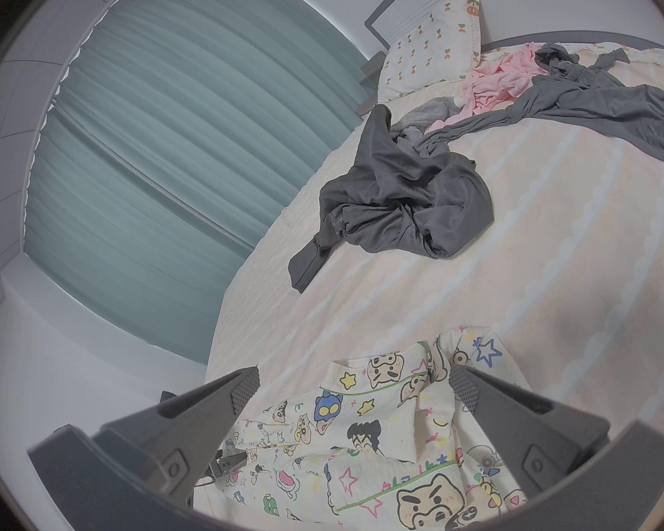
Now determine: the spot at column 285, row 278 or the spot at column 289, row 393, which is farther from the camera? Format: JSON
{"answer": "spot at column 285, row 278"}
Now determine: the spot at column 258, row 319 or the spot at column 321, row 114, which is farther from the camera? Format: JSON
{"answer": "spot at column 321, row 114"}
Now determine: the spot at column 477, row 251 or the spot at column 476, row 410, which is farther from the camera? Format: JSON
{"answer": "spot at column 477, row 251"}
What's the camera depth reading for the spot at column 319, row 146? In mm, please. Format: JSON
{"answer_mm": 1370}
